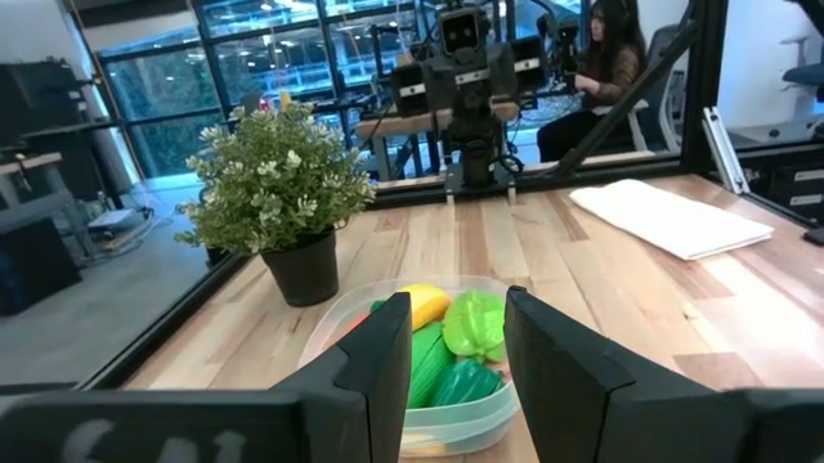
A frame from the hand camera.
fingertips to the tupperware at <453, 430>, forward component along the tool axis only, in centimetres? 9.3 centimetres
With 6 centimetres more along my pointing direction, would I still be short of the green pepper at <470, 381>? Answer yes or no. yes
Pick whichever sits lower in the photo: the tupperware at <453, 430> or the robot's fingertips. the tupperware at <453, 430>
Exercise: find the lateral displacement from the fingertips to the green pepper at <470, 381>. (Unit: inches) right by 1.0 inches
